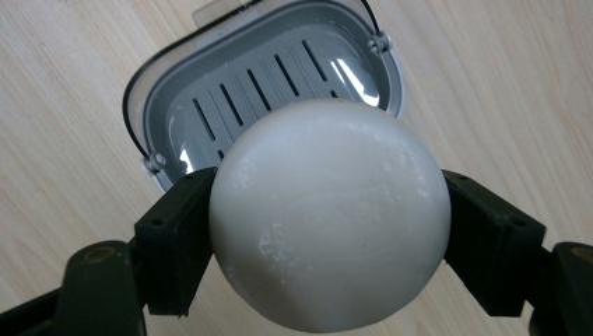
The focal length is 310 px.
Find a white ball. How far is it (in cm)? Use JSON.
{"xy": [330, 206], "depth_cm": 7.3}
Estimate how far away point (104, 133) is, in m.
0.186
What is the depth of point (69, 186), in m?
0.190
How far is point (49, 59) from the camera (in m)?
0.177
